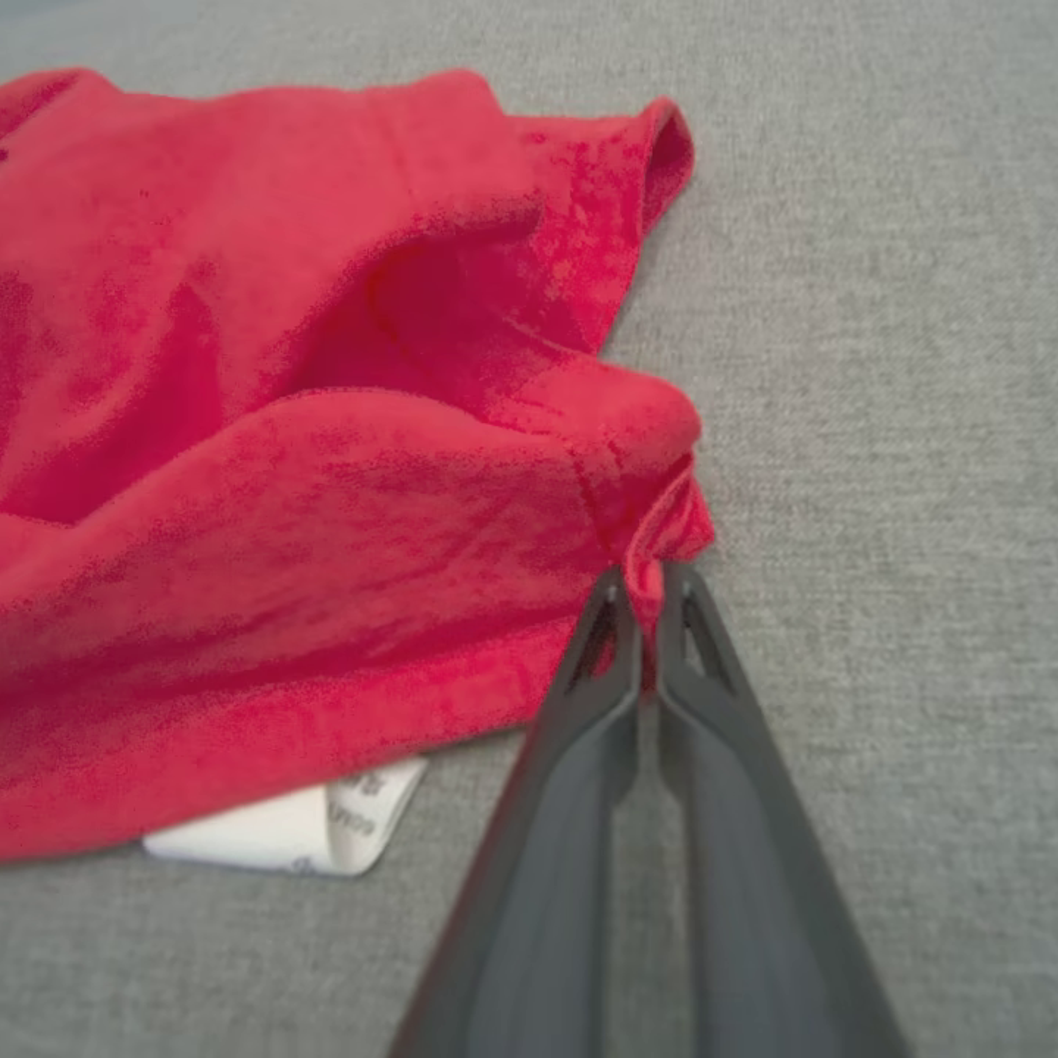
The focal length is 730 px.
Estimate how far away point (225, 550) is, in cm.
9.0
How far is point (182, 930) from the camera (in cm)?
9.4
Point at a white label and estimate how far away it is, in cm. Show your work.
Pixel: (297, 829)
Edges: (282, 796), (304, 872)
Span in the image = √((304 - 282)² + (872 - 796)²) = 79 px
True span ≈ 1.0 cm
Distance = focal length × true span / span in the image = 730 × 1.0 / 79 = 9.2 cm
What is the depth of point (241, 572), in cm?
9.2
